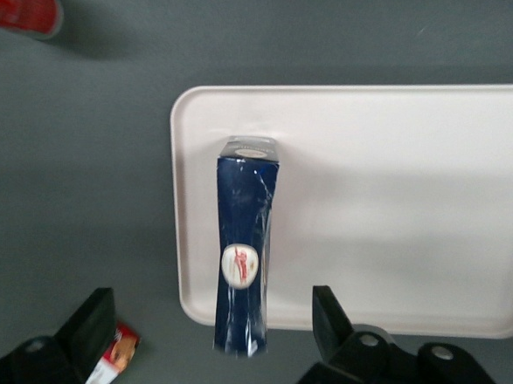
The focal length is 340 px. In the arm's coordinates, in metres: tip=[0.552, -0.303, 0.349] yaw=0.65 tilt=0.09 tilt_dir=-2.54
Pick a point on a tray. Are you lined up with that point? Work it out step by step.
Tray: pixel (391, 209)
Spot straight below the gripper: (240, 198)
Gap right in the picture ≈ 0.157 m
Gap up in the picture ≈ -0.011 m
Picture right, in the arm's axes = (cos(yaw), sin(yaw)) = (cos(0.65), sin(0.65)) = (0.796, 0.605)
Picture up, in the arm's axes = (-sin(yaw), cos(yaw)) = (-0.605, 0.796)
Move = gap right · picture right + gap up · picture up = 0.157 · (0.796, 0.605) + (-0.011) · (-0.605, 0.796) = (0.132, 0.086) m
Goal = tip + move = (0.552, -0.303) + (0.132, 0.086) = (0.684, -0.217) m
Distance to move = √(0.132² + 0.086²) = 0.158 m
Lined up (within 0.02 m)? 0.158 ≥ 0.02, so no
